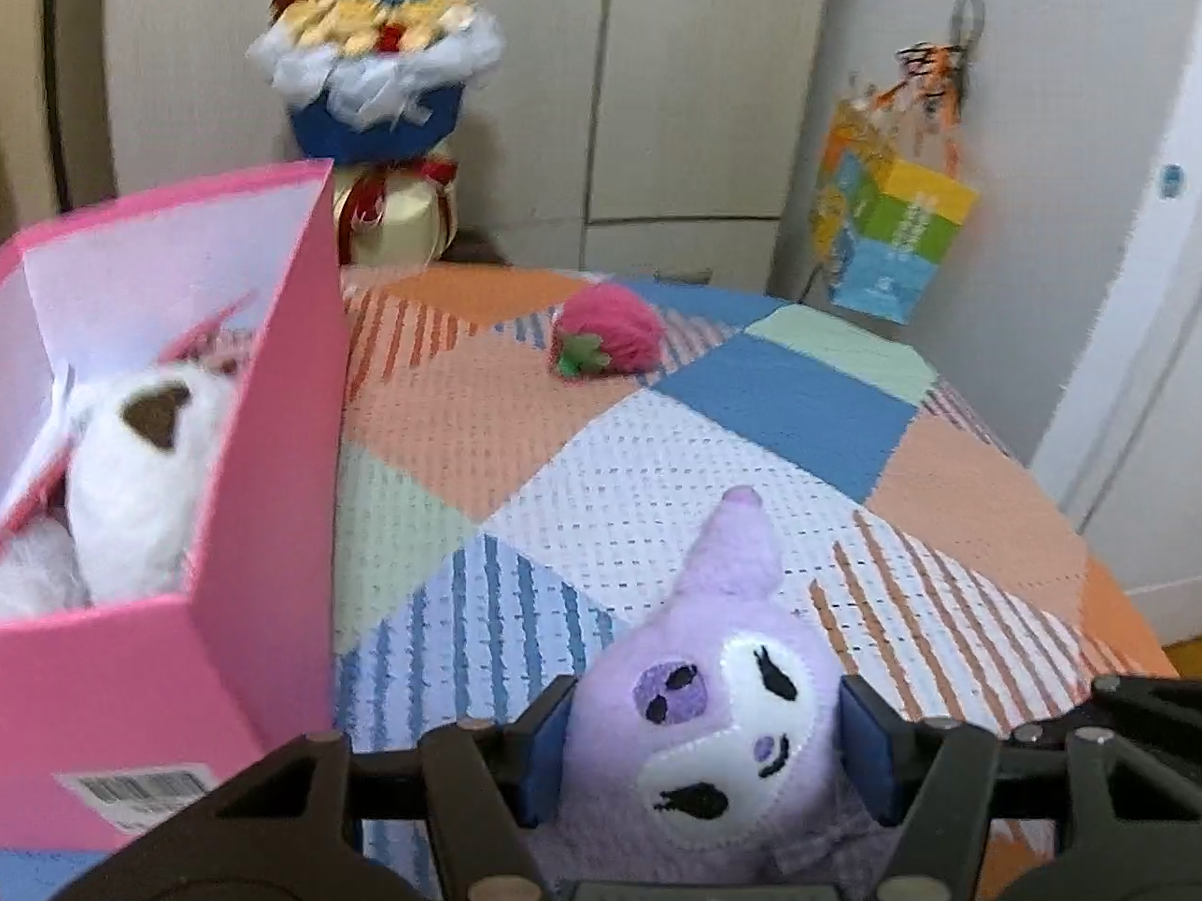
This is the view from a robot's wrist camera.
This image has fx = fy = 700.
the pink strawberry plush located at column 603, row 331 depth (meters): 0.33
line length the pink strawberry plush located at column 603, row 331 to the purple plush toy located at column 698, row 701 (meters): 0.24
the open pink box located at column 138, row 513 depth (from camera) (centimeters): 14
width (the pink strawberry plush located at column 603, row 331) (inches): 2
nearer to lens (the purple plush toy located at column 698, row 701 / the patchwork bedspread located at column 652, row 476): purple plush toy
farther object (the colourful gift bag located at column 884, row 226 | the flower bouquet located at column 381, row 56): colourful gift bag
